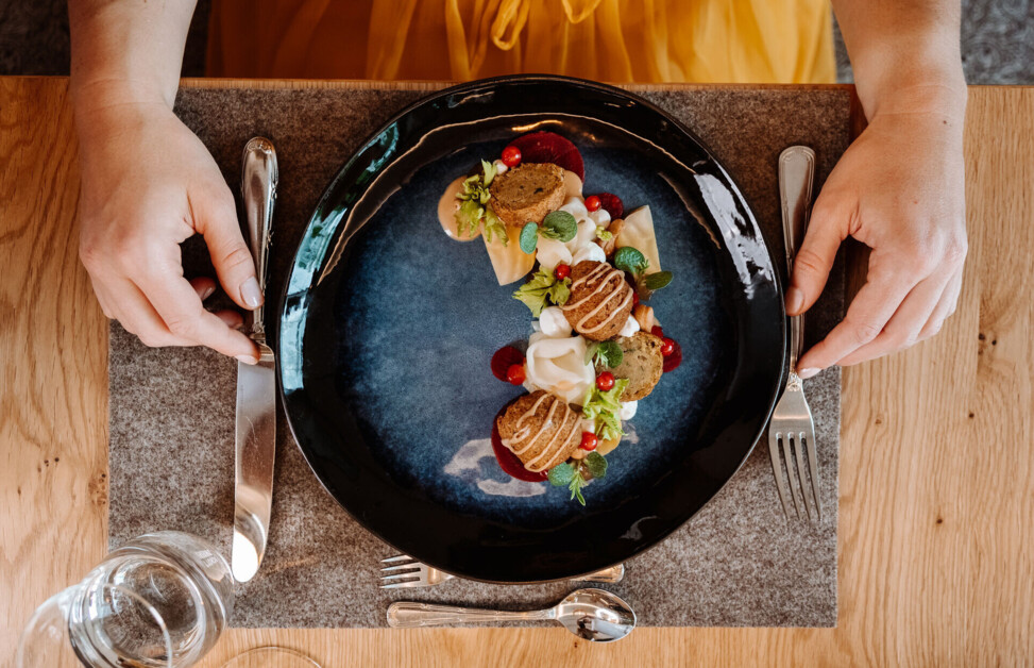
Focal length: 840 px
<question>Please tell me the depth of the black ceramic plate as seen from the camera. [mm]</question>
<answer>440mm.</answer>
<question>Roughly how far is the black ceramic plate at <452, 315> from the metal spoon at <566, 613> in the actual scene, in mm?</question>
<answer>179mm.</answer>
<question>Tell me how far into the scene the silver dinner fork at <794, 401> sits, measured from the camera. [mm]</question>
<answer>457mm.</answer>
